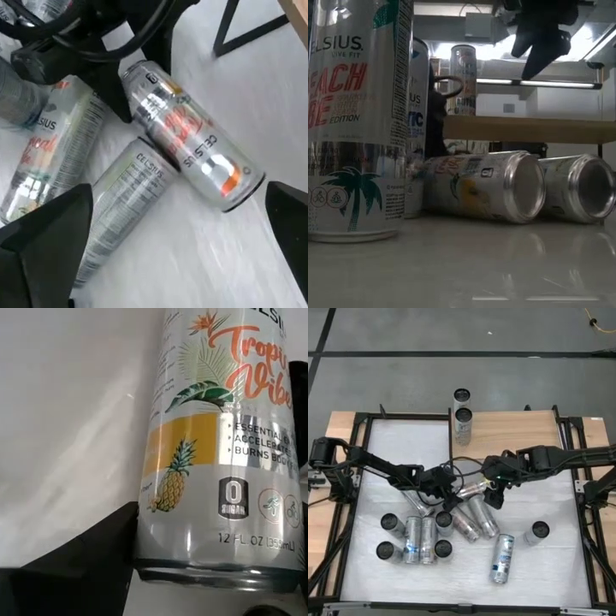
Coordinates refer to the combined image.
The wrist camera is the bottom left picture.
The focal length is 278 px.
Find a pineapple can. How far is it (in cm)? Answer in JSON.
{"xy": [219, 454], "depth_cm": 8.4}
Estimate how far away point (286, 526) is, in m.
0.080
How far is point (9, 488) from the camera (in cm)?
11.4
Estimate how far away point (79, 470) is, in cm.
12.7
